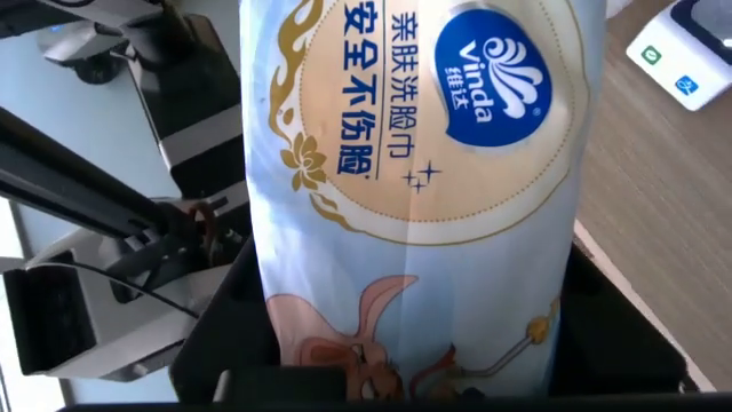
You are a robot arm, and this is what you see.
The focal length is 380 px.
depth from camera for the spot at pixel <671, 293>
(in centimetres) 36.2
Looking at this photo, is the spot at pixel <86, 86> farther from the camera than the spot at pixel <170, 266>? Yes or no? Yes
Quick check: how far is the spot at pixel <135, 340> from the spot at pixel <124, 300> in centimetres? 5.0
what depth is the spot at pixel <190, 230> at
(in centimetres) 43.4
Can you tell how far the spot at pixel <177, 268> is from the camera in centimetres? 45.5
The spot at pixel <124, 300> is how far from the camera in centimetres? 44.9
